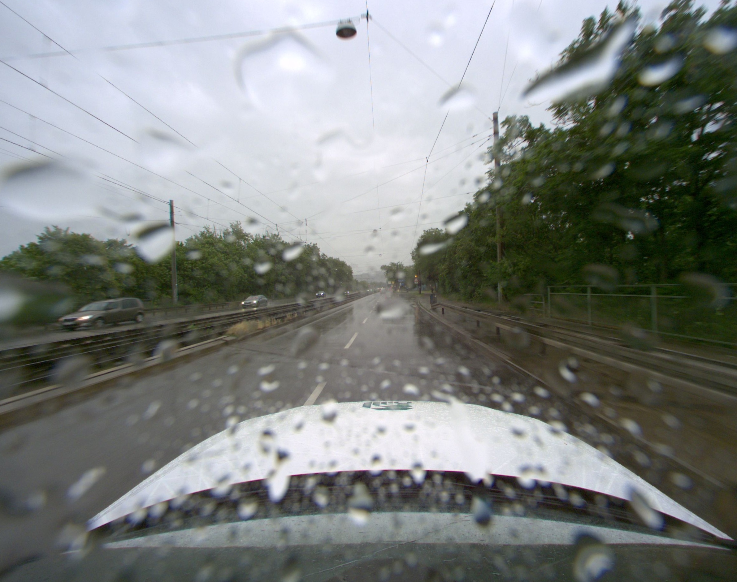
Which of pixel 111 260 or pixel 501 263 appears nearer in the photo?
pixel 501 263

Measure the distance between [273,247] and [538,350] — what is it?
7818 centimetres

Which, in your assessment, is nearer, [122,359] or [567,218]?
[122,359]

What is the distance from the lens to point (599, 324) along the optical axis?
9442 millimetres

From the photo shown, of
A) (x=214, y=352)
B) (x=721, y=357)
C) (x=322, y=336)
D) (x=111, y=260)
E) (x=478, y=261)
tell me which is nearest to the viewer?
(x=721, y=357)

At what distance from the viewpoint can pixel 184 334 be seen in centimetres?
1090

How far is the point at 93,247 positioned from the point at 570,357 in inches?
1443

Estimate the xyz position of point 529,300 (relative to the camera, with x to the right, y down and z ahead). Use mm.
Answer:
(7825, 449, 14127)

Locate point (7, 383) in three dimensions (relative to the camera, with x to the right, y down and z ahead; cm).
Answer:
(-659, 167, 589)

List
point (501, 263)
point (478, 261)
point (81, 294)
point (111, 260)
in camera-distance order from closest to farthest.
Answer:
1. point (501, 263)
2. point (478, 261)
3. point (81, 294)
4. point (111, 260)

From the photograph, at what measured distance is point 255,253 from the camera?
6140cm

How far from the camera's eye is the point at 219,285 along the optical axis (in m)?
43.9

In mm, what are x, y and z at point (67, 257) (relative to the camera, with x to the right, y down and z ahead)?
(-26155, -2926, 27605)

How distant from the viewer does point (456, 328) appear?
1067 centimetres

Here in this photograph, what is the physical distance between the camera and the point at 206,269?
41666 mm

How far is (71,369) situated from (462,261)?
882 inches

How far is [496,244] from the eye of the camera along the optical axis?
1938 cm

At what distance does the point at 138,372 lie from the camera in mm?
5805

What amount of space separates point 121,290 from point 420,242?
61.9 meters

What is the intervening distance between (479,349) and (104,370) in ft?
25.4

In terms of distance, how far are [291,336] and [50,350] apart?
19.7 feet

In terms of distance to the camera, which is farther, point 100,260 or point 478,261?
point 100,260

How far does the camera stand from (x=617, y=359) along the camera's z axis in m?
3.69
